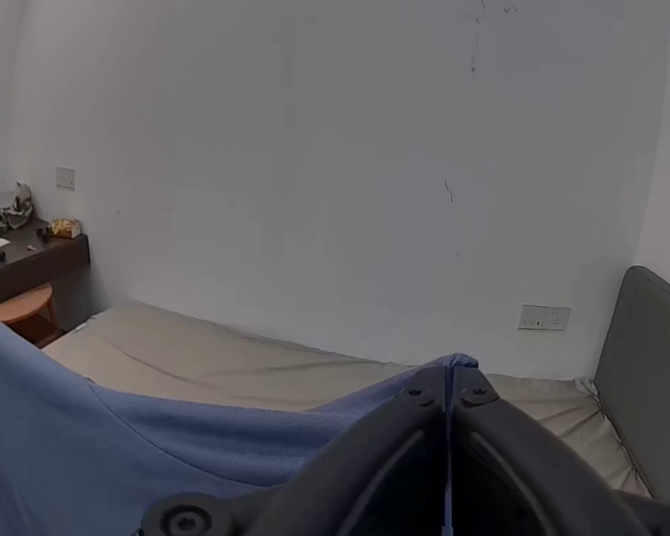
I want to know how far the point at (662, 35) is from the camera. A rough figure will do. Tell me briefly.

Seen from the camera, the point at (662, 35) lies at a depth of 714 millimeters.

Would you say the point at (637, 188) sits under 2300 millimeters away from the camera? Reply YES or NO.

YES

How much distance separates the camera from the point at (636, 339)? A rough figure will do. Tell me briefly.

Along the camera's viewing axis, the point at (636, 339) is 857 millimeters out.

Is the point at (250, 337) further back in the scene than the point at (528, 38)? Reply YES or NO.

YES

Compute the depth of the point at (550, 420) in camera coordinates. A rough figure will do. Tell me briefly.

The depth of the point at (550, 420) is 998 millimeters.

So is the point at (334, 317) further from the camera than 960 millimeters, would you say? Reply YES or NO.

YES

What's the length of the vector from the point at (662, 35) to the point at (528, 38)? A rough figure will do. Tell me briefly.

The point at (528, 38) lies at a distance from the point at (662, 35) of about 493 millimeters.

